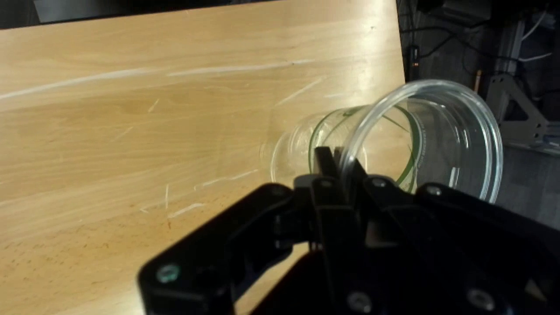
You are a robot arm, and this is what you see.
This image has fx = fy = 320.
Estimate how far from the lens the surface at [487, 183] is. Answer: Seen from the camera, the surface at [487, 183] lies at a depth of 18.9 centimeters.
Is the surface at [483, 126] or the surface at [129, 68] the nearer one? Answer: When the surface at [483, 126] and the surface at [129, 68] are compared by distance to the camera, the closer is the surface at [483, 126].
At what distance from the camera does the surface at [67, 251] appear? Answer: In camera coordinates, the surface at [67, 251] has a depth of 33.9 centimeters.
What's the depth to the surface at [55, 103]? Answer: The surface at [55, 103] sits 33.8 centimeters from the camera.
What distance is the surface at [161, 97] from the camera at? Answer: In camera coordinates, the surface at [161, 97] has a depth of 36.5 centimeters.
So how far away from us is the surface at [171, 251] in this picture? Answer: The distance between the camera and the surface at [171, 251] comes out to 8.9 centimeters.
